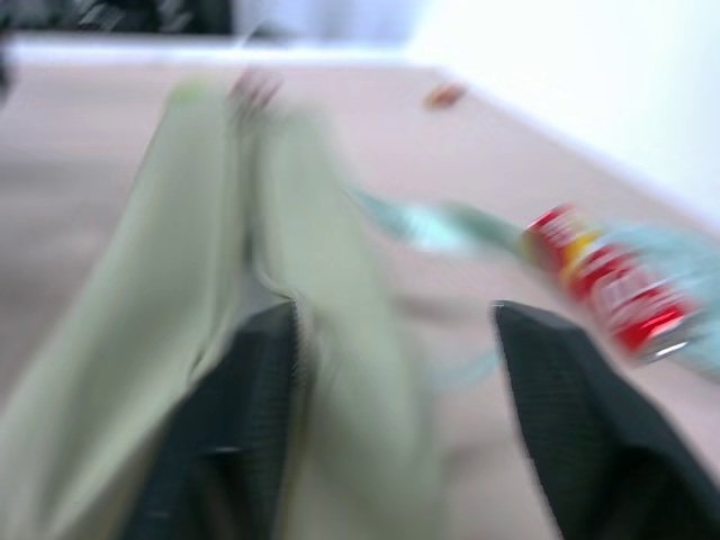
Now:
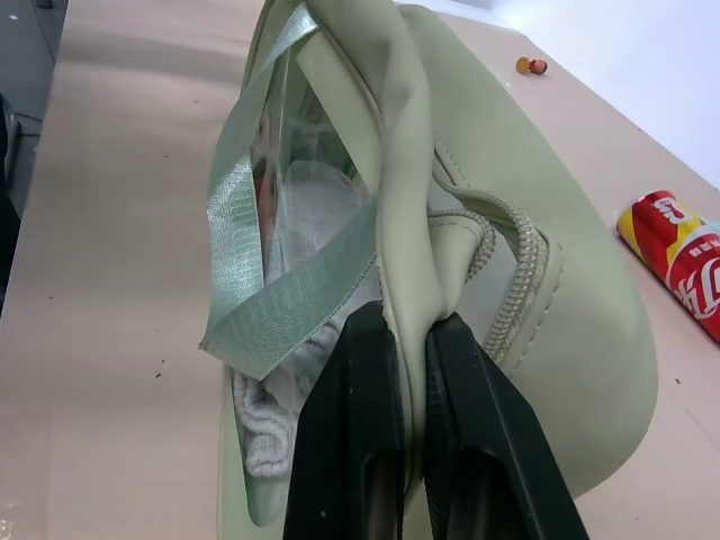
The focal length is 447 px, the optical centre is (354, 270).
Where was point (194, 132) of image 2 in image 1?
[68, 250]
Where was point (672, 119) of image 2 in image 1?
[576, 129]
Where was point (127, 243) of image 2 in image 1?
out of view
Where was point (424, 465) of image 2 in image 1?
on the gripper
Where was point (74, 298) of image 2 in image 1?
out of view
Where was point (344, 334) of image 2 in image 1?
on the gripper
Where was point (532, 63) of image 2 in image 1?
[438, 99]
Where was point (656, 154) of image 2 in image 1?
[568, 165]
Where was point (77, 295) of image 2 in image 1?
out of view
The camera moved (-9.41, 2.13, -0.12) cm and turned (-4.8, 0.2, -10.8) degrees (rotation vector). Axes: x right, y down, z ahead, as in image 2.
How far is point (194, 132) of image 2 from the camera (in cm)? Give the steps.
Match in image 1: (68, 250)
Lens distortion: small
Without the rotation = (68, 250) rotated by (4.8, -0.2, 10.8) degrees = (75, 158)
Disparity in x = 75 - 194 = -119 px
Pixels from centre = 75 - 354 = -279 px
Depth = (focal length × move right - pixels from centre × move ahead) / disparity = (447 × (-9.41) - (-279) × (-0.12)) / (-119) = (-4206.27 - 33.48) / (-119) = -4239.75 / (-119) = 35.6 cm
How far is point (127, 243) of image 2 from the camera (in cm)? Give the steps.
Match in image 1: out of view, so can't triangulate
Depth ≈ 25.8 cm
